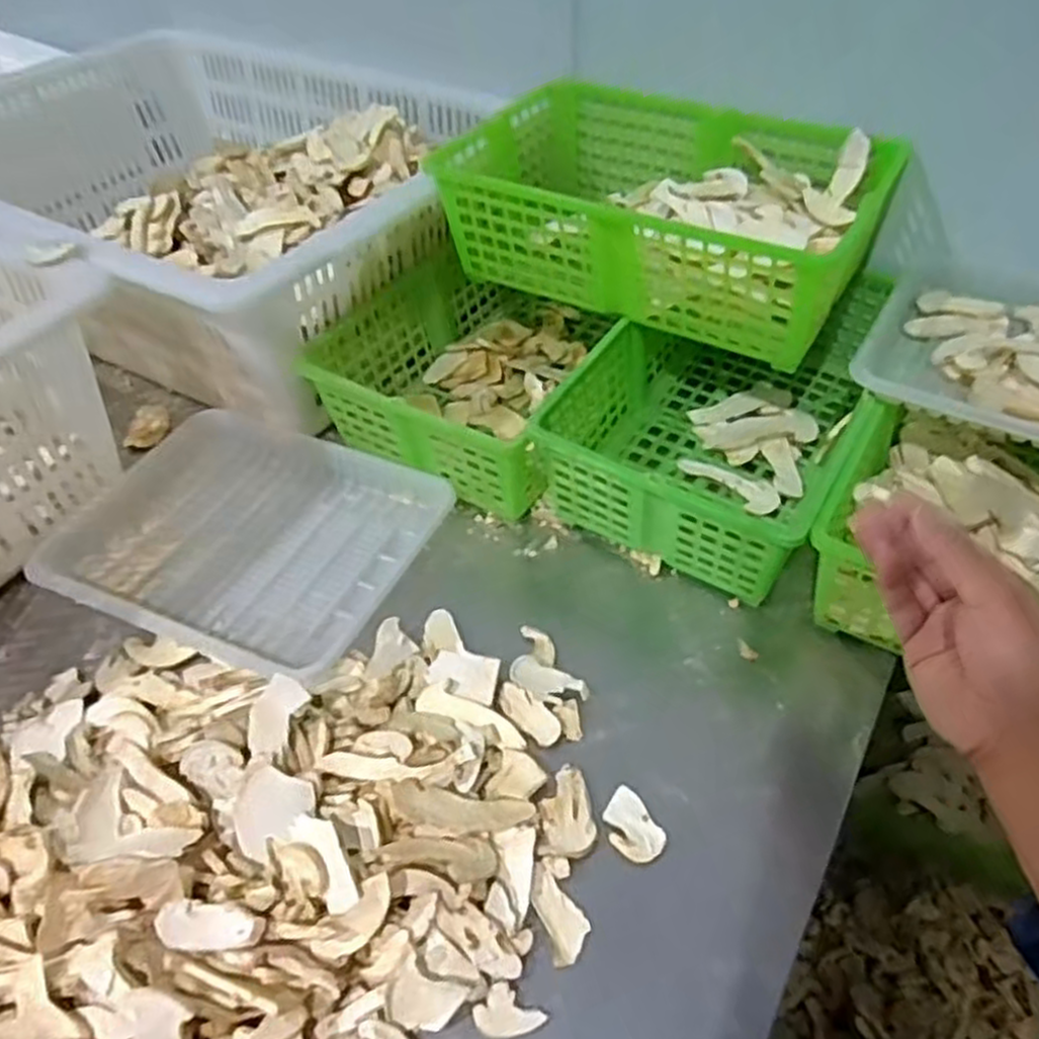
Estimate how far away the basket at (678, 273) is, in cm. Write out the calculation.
Opposite edges: (427, 168), (871, 251)
Physical size ≈ 38.3 cm
Size in the image = √((871 - 427)² + (251 - 168)²) = 452 px
Focal length ≈ 790 px
Distance = focal length · physical size / size in the image = 790 · 38.3 / 452 = 66.9 cm
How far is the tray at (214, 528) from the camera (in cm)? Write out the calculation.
Opposite edges: (25, 572), (453, 493)
Physical size ≈ 33.9 cm
Size in the image = √((453 - 25)² + (572 - 493)²) = 435 px
Distance = focal length · physical size / size in the image = 790 · 33.9 / 435 = 61.6 cm
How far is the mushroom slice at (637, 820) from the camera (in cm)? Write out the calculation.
Opposite edges: (610, 798), (655, 860)
Physical size ≈ 4.6 cm
Size in the image = √((655 - 610)² + (860 - 798)²) = 77 px
Distance = focal length · physical size / size in the image = 790 · 4.6 / 77 = 47.2 cm
